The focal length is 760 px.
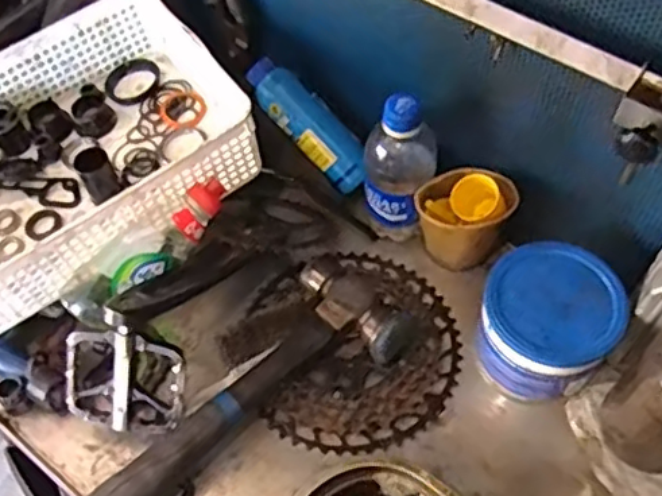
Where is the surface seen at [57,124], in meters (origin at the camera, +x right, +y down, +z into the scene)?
(-0.274, -0.124, 0.745)

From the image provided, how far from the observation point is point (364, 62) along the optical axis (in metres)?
0.667

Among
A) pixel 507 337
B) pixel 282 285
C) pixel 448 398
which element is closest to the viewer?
pixel 507 337

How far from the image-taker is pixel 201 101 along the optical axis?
29.70 inches

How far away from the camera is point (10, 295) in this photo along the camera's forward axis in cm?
60.9

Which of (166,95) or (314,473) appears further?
(166,95)

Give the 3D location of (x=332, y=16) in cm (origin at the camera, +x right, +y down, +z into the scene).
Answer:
(0.1, -20.3, 66.4)

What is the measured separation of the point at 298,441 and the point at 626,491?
0.255 m

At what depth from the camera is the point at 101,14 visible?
29.29 inches

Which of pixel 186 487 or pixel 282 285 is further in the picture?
pixel 282 285

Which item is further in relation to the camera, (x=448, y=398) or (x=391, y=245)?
(x=391, y=245)

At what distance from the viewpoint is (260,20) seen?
0.725m

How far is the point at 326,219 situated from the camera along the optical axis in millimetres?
737

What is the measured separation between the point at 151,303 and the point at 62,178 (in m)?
0.212

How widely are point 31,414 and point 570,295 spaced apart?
460mm

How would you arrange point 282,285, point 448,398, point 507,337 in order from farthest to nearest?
1. point 282,285
2. point 448,398
3. point 507,337

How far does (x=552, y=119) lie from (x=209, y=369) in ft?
1.193

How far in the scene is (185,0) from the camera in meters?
0.762

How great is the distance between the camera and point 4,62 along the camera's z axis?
0.719m

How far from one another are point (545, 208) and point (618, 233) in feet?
0.205

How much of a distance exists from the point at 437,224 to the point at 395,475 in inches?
8.26

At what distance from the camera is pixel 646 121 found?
0.479 m

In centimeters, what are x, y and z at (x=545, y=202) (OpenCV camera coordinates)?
(18.1, -3.8, 65.3)
